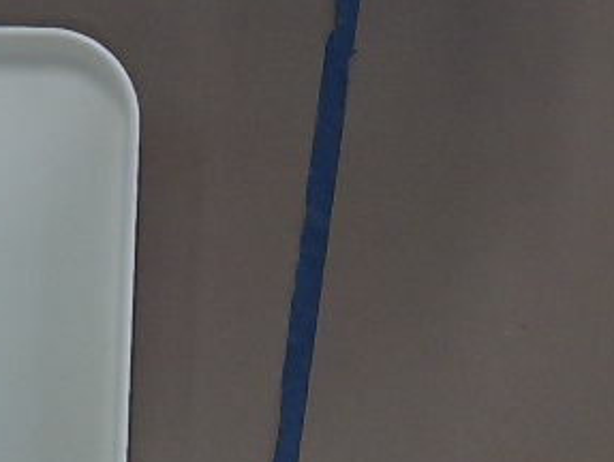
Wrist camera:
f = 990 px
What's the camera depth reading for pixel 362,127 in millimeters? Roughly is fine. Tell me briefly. Somewhere near 369mm.
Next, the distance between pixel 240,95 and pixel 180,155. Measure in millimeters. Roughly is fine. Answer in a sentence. I get 31mm.
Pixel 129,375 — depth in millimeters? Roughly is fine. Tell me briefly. Estimated at 355mm.
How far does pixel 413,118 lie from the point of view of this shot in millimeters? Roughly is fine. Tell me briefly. Maybe 370mm.
